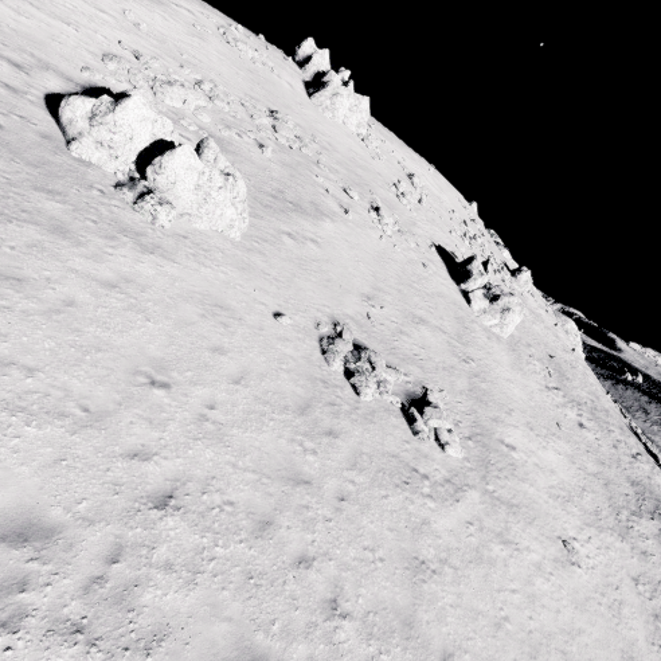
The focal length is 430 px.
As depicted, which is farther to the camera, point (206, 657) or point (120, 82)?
point (120, 82)

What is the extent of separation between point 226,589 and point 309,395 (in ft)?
21.1

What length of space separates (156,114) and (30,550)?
14139 mm

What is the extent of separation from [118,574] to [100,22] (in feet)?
90.0

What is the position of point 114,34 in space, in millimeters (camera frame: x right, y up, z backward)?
(-11504, 15750, -23078)

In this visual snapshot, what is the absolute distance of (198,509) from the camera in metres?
8.49

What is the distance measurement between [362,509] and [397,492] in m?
1.82

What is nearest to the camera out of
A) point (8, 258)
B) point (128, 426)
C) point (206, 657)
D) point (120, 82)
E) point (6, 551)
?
point (6, 551)

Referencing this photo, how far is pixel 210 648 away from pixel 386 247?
24.2 metres

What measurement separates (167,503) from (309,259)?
13729 mm

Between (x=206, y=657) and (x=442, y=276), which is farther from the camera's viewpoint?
(x=442, y=276)

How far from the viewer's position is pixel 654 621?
1697 centimetres

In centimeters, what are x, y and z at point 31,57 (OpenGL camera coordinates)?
(-1180, 1076, -1695)

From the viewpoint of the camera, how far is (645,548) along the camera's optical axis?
2135 cm

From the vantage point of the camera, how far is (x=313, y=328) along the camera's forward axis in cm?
1642

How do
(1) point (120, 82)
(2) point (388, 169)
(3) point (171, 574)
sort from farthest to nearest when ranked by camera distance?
(2) point (388, 169), (1) point (120, 82), (3) point (171, 574)

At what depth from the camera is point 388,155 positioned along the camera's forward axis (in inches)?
1733

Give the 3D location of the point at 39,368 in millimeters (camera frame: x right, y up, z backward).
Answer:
(-5900, -785, -8514)

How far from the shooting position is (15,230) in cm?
1070

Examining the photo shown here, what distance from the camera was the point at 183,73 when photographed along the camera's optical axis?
25.1 meters

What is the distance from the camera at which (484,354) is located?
27.1 m

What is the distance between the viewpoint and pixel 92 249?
1186cm

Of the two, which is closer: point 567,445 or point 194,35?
point 567,445
